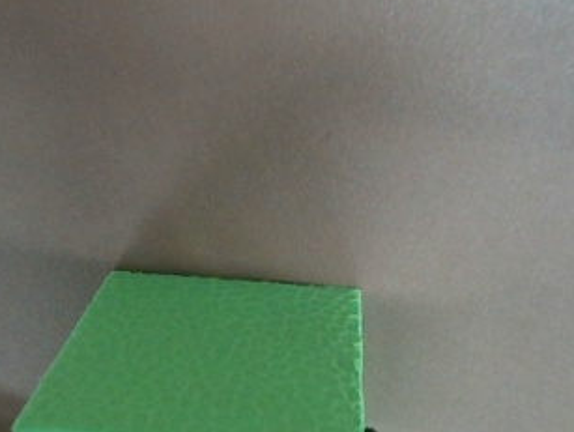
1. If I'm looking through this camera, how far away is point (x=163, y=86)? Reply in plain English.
Maybe 0.155 meters.
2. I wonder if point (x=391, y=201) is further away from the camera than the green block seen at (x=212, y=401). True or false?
true
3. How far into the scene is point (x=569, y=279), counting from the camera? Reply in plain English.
Somewhere near 0.164 meters.
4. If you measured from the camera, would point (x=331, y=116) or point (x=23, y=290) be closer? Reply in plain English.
Point (x=331, y=116) is the nearer one.
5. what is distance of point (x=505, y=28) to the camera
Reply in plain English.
Roughly 0.144 meters from the viewpoint.
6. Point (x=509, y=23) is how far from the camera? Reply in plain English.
I'd estimate 0.144 meters.
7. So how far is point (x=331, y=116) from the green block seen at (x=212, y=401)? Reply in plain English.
Around 0.064 meters, point to point.
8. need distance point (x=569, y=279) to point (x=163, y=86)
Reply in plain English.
That's roughly 0.099 meters.
